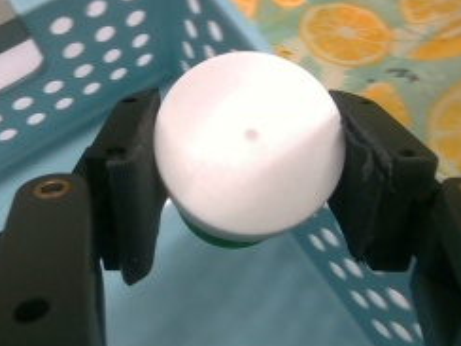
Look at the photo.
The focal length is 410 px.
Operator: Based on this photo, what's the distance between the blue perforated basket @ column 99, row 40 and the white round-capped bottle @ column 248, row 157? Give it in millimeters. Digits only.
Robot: 119
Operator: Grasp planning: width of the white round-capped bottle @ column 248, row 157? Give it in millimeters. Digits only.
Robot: 42
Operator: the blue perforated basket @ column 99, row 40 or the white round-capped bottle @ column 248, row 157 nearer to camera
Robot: white round-capped bottle
